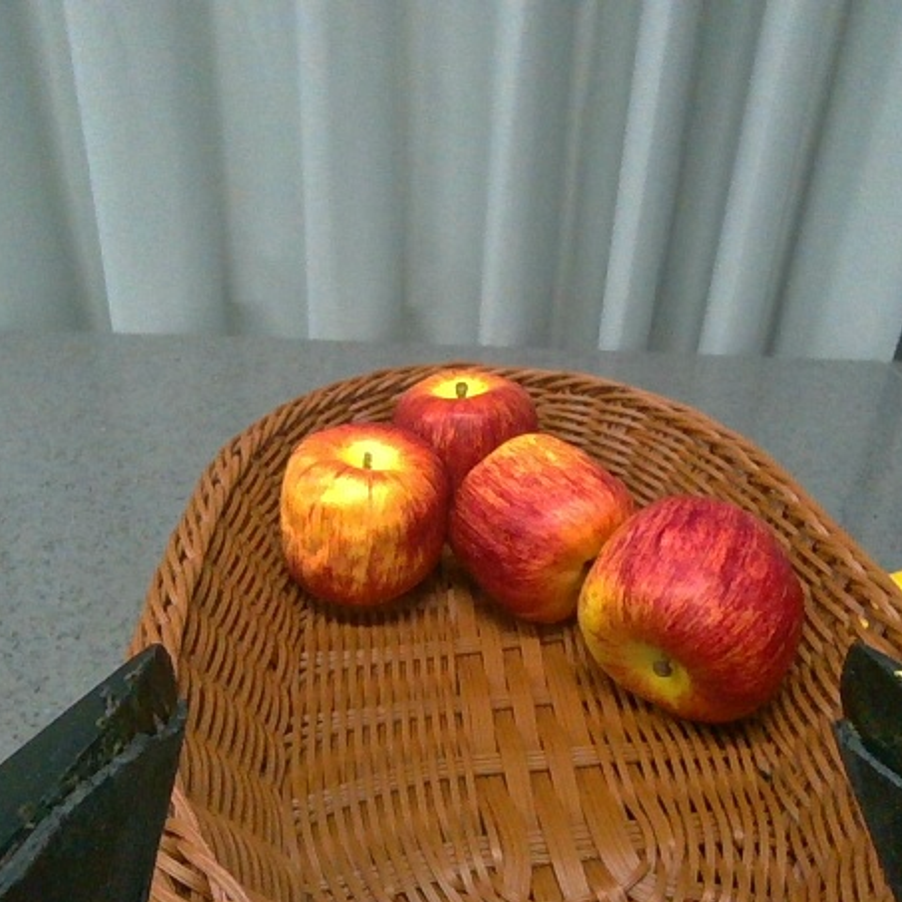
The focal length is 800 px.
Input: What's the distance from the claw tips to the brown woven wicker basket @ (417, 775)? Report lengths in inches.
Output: 6.6 in.
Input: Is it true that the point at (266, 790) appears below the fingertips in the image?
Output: Yes.
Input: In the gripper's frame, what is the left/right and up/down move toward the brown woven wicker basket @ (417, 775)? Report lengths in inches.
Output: Left by 0.4 in and down by 5.4 in.
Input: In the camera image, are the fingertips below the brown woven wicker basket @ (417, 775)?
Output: No.
